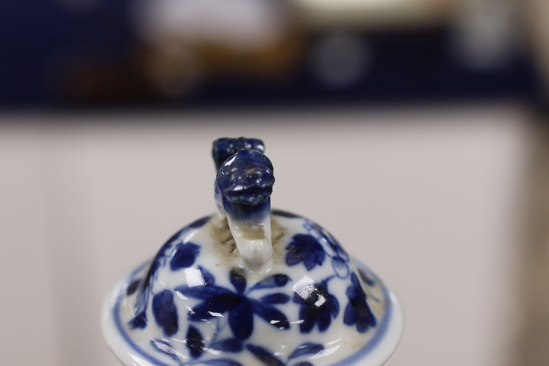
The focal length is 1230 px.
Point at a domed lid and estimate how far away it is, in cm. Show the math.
Location: (252, 300)
Opposite edges: (114, 288), (401, 315)
Apparent size = sqrt((401 - 114)**2 + (315 - 288)**2) = 288 px
Real size ~ 8.9 cm
Distance = focal length * real size / apparent size = 1230 * 8.9 / 288 = 38.0 cm
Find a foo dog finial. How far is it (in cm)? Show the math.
Location: (245, 197)
Opposite edges: (235, 139), (258, 271)
Apparent size = sqrt((258 - 235)**2 + (271 - 139)**2) = 134 px
Real size ~ 4.0 cm
Distance = focal length * real size / apparent size = 1230 * 4.0 / 134 = 36.7 cm
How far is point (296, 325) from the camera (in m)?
0.377
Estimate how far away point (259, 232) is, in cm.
37.1
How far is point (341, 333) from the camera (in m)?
0.381
